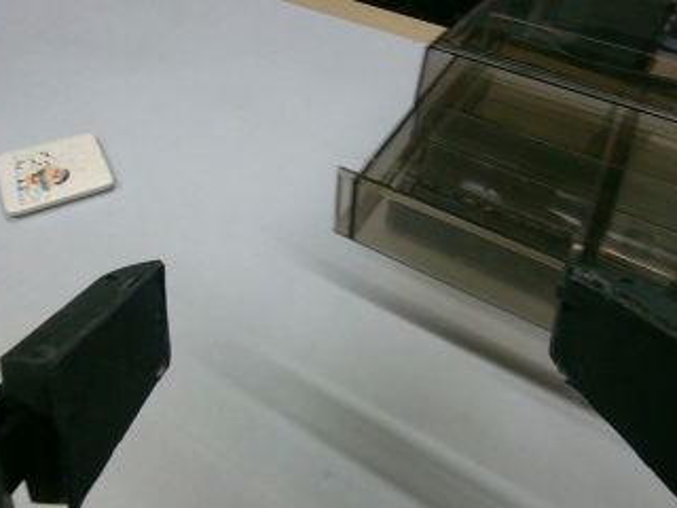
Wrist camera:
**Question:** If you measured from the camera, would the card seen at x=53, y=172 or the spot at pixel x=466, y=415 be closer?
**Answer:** the spot at pixel x=466, y=415

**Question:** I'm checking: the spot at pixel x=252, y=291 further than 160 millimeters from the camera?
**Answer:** yes

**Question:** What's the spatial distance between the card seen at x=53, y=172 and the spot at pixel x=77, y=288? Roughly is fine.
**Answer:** about 88 millimeters

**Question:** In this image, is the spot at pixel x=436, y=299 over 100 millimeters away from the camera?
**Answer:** yes

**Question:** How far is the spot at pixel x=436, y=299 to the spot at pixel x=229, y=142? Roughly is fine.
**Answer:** about 167 millimeters

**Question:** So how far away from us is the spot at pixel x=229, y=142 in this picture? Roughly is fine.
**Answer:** about 297 millimeters

